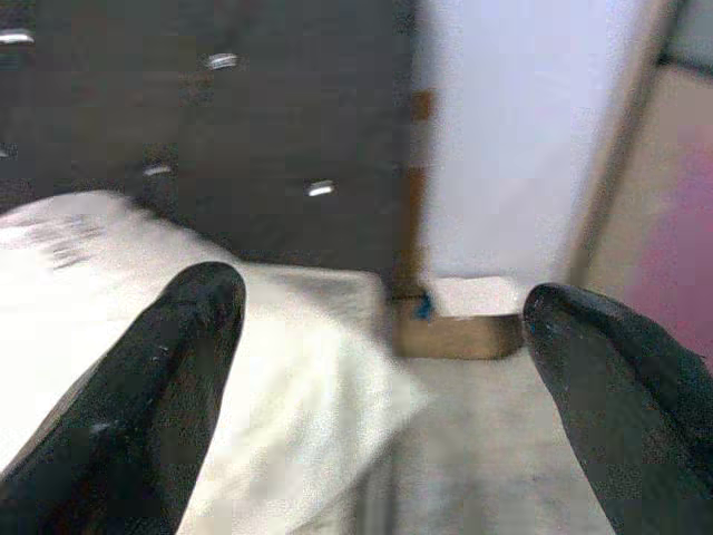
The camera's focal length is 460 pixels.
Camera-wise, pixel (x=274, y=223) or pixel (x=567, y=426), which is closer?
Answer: Pixel (x=567, y=426)
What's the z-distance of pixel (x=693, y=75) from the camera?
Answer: 818 millimetres
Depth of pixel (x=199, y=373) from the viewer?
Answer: 76 millimetres
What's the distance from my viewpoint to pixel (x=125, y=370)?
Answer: 63 millimetres
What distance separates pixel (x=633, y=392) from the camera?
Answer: 68 millimetres
